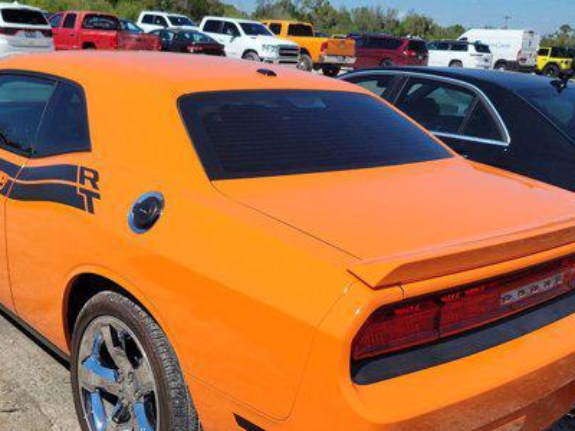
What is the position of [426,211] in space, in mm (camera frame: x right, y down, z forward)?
(471, -12, 2302)

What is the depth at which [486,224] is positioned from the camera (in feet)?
7.28

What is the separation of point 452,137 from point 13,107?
9.99 ft

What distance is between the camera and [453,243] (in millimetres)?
1966

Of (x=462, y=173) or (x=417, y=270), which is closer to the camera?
(x=417, y=270)

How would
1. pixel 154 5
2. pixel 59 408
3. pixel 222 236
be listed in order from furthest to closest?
pixel 154 5 → pixel 59 408 → pixel 222 236

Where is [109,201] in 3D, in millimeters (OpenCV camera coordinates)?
(-643, -50, 2383)

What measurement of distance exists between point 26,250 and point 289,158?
1.19 meters

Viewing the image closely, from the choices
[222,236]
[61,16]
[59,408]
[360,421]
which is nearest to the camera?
[360,421]

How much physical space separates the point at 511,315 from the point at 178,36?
1927cm

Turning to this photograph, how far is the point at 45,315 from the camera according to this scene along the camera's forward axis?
9.14 ft

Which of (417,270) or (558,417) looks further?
(558,417)

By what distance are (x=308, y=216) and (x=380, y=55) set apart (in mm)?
25066

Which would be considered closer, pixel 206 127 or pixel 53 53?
pixel 206 127

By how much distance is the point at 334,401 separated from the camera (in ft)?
5.53

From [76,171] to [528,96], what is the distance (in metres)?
3.37

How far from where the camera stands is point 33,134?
2.95m

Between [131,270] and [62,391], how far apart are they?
3.81 ft

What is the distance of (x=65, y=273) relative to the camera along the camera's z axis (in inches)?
101

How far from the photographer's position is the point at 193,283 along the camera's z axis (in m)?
2.01

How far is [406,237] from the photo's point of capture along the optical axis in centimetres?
200

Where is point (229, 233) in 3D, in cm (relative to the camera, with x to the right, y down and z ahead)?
(-18, 5, 200)

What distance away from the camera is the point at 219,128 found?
2575mm
